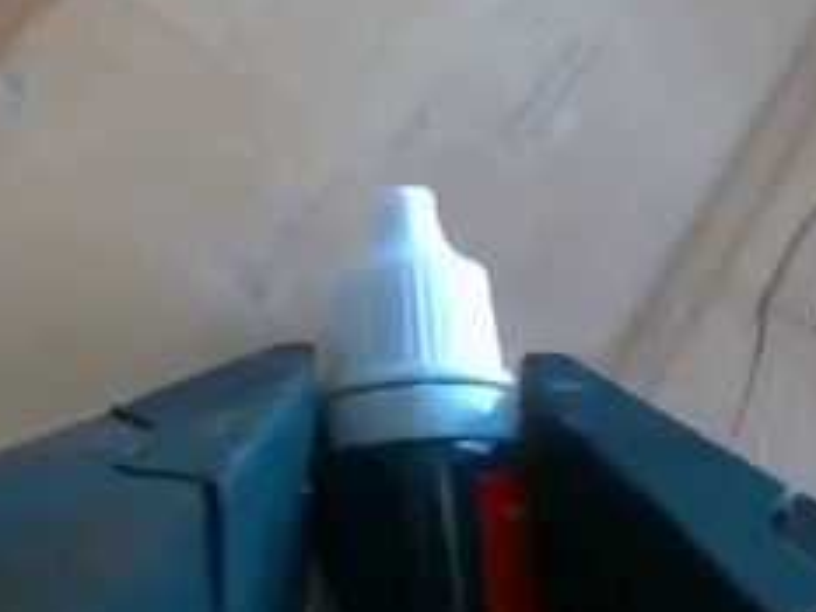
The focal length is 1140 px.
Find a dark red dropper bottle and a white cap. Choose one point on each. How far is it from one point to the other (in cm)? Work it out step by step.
Dark red dropper bottle: at (415, 585), depth ≈ 8.9 cm
White cap: at (415, 299), depth ≈ 10.0 cm
Difference across the image ≈ 2.2 cm
Depth difference = 10.0 − 8.9 = 1.1 cm
Distance = √(difference across the image² + depth difference²) = √(2.2² + 1.1²) = 2.5 cm
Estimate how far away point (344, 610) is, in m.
0.091
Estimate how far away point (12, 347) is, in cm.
11.3
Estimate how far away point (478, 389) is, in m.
0.095
